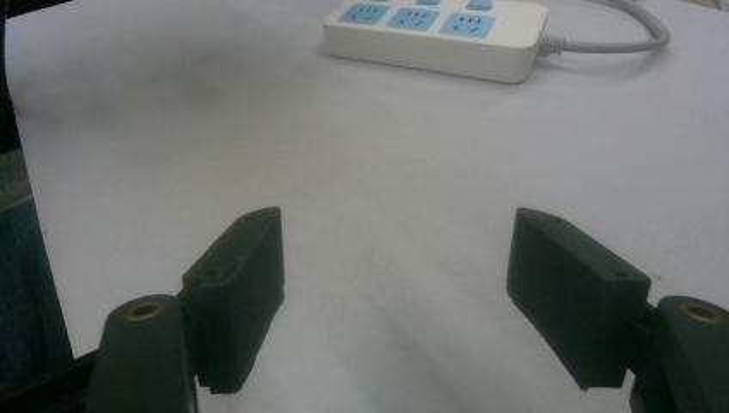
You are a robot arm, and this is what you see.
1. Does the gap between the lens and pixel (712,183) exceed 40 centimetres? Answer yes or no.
No
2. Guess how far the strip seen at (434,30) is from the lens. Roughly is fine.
Somewhere near 27 centimetres.
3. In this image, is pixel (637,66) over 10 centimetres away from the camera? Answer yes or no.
Yes
